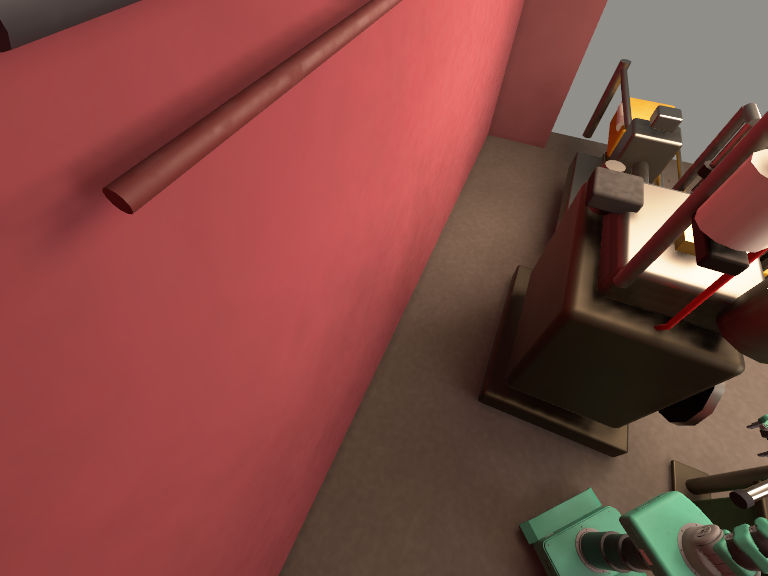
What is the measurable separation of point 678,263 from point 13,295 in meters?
1.889

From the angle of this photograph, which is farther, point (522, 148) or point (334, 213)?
point (522, 148)

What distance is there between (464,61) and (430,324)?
188.3 centimetres

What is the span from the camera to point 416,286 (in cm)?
318.4

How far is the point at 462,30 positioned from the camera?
1.695 metres

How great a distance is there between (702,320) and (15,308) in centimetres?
200.1

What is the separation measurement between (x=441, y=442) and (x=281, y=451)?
1416 millimetres

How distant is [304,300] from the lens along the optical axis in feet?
3.472

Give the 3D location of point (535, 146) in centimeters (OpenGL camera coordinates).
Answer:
(198.7, 185.6, -452.6)

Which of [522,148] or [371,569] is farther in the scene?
[522,148]

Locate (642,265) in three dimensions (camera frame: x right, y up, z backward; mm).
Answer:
(938, 82, -1252)

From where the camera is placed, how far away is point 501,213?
3.771 meters

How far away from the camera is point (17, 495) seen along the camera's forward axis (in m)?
0.449

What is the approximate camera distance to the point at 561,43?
3.631m

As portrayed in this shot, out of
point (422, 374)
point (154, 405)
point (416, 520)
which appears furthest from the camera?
point (422, 374)

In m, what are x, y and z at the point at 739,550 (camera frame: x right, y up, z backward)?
(1.162, -0.858, -1.127)

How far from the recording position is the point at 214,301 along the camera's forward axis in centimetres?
67.7

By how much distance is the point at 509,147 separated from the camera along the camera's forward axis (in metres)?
4.504

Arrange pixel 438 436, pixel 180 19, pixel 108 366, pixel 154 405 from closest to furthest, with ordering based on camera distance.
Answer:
pixel 180 19 < pixel 108 366 < pixel 154 405 < pixel 438 436

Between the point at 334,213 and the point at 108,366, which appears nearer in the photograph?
the point at 108,366

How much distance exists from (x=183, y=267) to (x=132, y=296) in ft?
0.298

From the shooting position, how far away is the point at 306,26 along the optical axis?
2.151ft

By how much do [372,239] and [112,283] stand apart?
3.557ft
